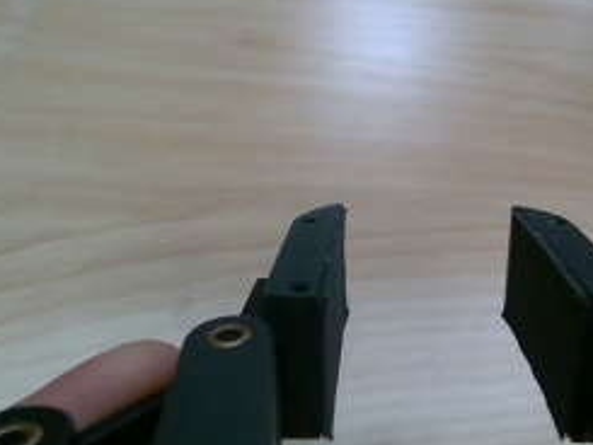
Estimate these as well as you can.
In camera coordinates, the spot at pixel <364, 313> has a depth of 0.16 m.
The spot at pixel <589, 61> appears at a camera distance of 0.25 m.
The spot at pixel <151, 431> is at a depth of 0.07 m.
The camera sees the spot at pixel <192, 88> at a depth of 0.21 m.
